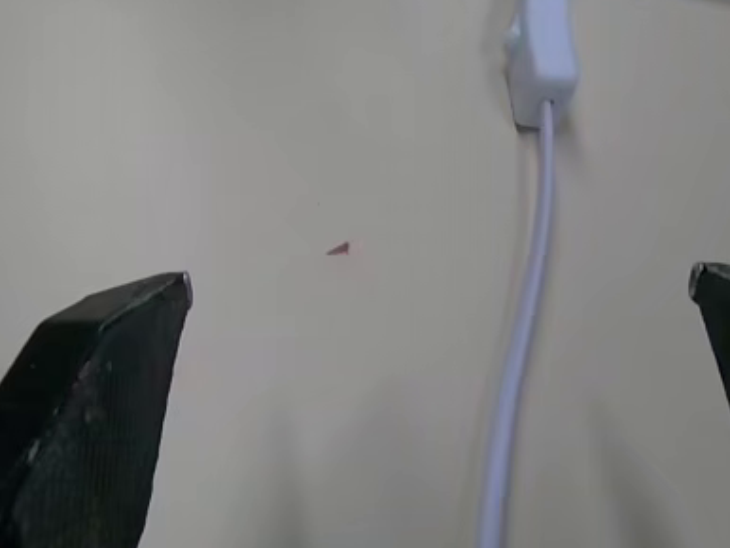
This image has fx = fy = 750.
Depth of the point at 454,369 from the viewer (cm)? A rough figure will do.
About 20 cm
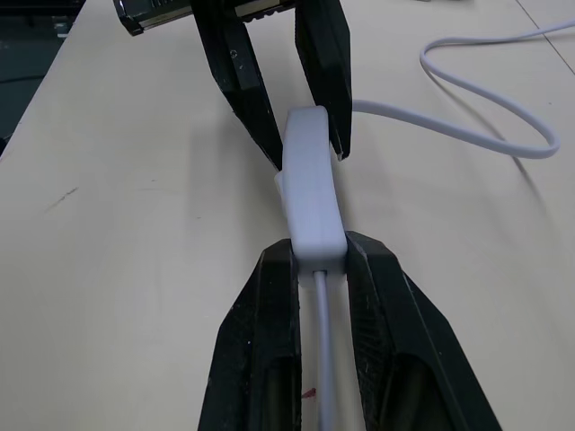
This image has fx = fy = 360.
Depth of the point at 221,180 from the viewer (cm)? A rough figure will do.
About 20 cm
